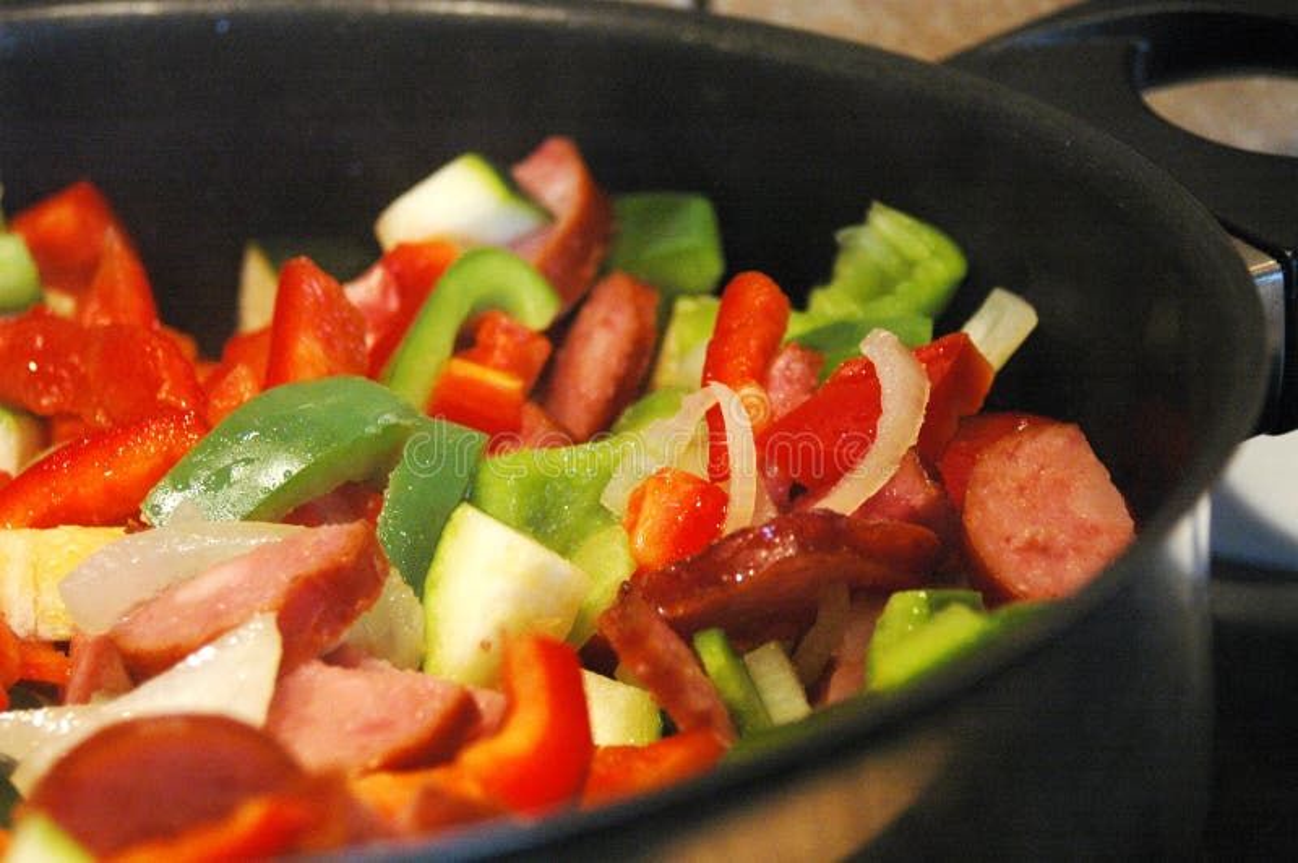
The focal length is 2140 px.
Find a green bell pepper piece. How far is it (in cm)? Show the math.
Location: (289, 451)
Opposite edges: (143, 506), (409, 406)
Size in the image = √((409 − 143)² + (506 − 406)²) = 284 px
Physical size ≈ 4.8 cm
Distance = focal length × physical size ÷ size in the image = 2140 × 4.8 ÷ 284 = 36.2 cm
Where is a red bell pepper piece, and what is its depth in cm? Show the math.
Location: (859, 411)
Opposite edges: (765, 459), (987, 364)
Size in the image = √((987 − 765)² + (459 − 364)²) = 241 px
Physical size ≈ 4.1 cm
Distance = focal length × physical size ÷ size in the image = 2140 × 4.1 ÷ 241 = 36.4 cm
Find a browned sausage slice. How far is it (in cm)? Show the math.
Location: (786, 571)
Opposite edges: (649, 601), (935, 539)
Size in the image = √((935 − 649)² + (601 − 539)²) = 293 px
Physical size ≈ 4.5 cm
Distance = focal length × physical size ÷ size in the image = 2140 × 4.5 ÷ 293 = 32.9 cm
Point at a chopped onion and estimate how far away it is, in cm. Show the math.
Location: (156, 565)
Opposite edges: (65, 601), (296, 526)
Size in the image = √((296 − 65)² + (601 − 526)²) = 243 px
Physical size ≈ 3.8 cm
Distance = focal length × physical size ÷ size in the image = 2140 × 3.8 ÷ 243 = 33.5 cm
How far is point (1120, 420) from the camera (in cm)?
35.7
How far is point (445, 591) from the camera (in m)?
0.35
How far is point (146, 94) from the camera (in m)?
0.44
